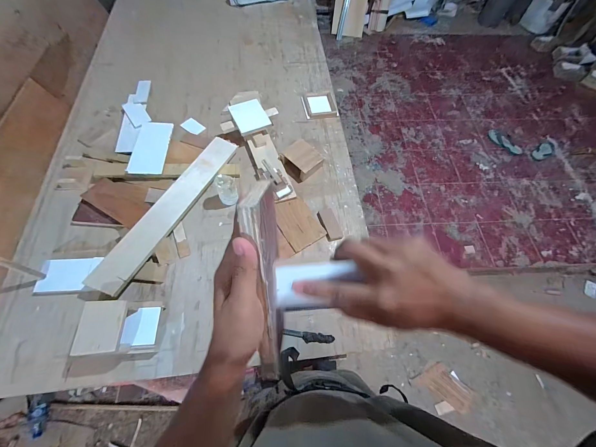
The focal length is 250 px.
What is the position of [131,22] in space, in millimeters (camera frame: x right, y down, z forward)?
(-882, -1062, 1335)

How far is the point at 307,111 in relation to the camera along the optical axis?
1.13 m

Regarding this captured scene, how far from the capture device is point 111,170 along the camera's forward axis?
0.91 metres

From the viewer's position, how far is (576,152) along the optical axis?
1.91 metres

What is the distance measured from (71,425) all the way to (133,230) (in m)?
1.20

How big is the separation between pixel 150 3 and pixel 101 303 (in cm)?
169.5

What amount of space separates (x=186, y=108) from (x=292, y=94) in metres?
0.48

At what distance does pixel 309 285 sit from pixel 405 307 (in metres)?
0.09

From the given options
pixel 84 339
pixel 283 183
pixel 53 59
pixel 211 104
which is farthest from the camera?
pixel 53 59

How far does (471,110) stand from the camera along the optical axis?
2.15 m

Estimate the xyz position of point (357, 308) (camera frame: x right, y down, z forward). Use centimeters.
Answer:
(6.1, 8.8, 26.2)

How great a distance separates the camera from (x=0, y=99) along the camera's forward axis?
48.71 inches

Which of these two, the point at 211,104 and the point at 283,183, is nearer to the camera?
the point at 283,183

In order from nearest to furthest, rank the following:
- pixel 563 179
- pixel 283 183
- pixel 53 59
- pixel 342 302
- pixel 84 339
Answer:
1. pixel 342 302
2. pixel 84 339
3. pixel 283 183
4. pixel 53 59
5. pixel 563 179

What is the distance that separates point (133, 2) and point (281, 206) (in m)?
1.57

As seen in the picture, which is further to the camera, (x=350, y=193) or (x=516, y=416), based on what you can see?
(x=516, y=416)

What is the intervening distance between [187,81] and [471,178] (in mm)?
1892

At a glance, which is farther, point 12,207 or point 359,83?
point 359,83

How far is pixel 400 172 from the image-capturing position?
5.835ft

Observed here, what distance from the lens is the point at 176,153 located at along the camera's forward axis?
1.00 m

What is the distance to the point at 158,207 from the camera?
81.5 cm

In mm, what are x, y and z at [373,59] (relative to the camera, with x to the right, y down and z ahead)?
(716, -1542, 2380)

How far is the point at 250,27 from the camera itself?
1402 mm
